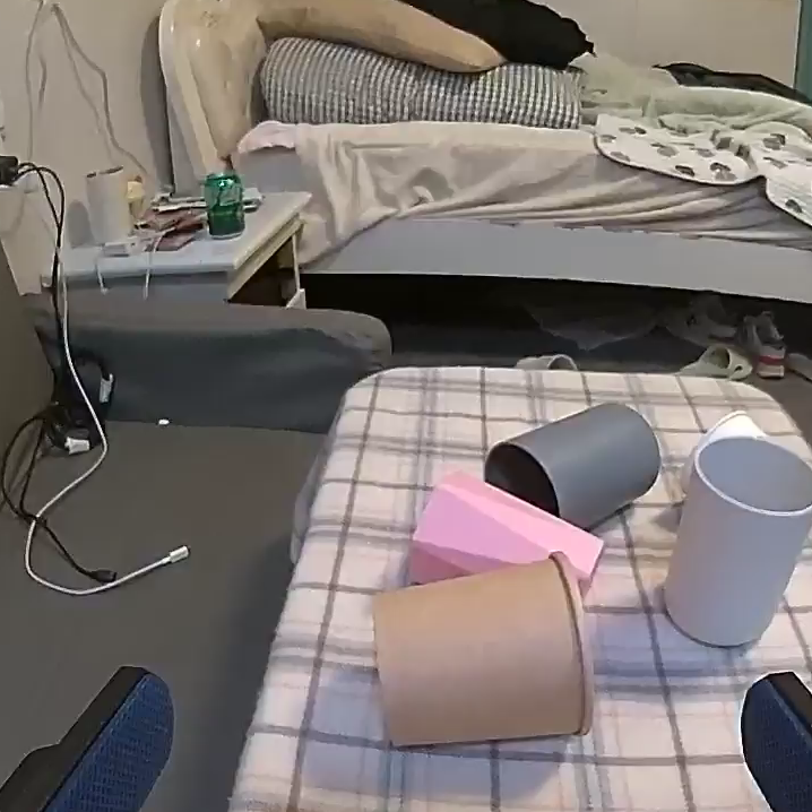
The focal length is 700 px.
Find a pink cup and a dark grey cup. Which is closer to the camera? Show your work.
Pink cup: at (499, 544), depth ≈ 36.9 cm
Dark grey cup: at (575, 463), depth ≈ 41.5 cm
Compare the depths: 36.9 < 41.5
Answer: pink cup
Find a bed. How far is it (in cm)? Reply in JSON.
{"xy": [595, 180], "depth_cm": 146.7}
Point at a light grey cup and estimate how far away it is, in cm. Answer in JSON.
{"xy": [739, 542], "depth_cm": 32.5}
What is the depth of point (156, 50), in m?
1.305
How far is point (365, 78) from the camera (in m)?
1.535
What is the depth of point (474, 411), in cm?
58.3
